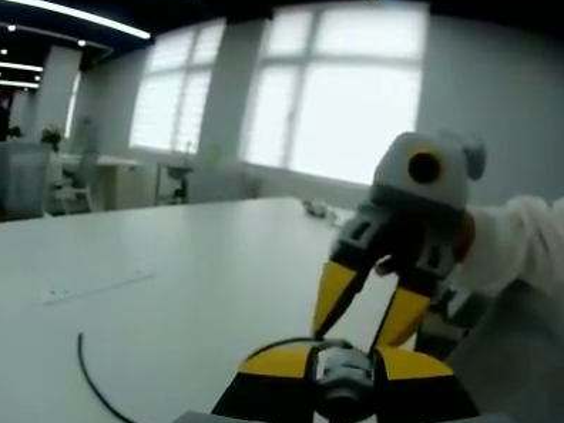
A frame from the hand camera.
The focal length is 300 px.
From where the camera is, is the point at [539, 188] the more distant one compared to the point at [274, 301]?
Yes
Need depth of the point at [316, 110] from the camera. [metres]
2.56 metres
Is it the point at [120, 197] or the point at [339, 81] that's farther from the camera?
The point at [120, 197]
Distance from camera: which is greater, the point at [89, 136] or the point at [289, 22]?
The point at [89, 136]
